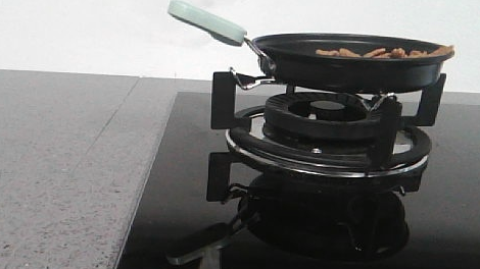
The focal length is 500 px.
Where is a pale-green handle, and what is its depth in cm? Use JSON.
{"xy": [207, 21], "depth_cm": 37.8}
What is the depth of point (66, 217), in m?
0.32
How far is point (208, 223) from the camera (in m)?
0.31
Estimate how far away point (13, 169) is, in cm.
39.1
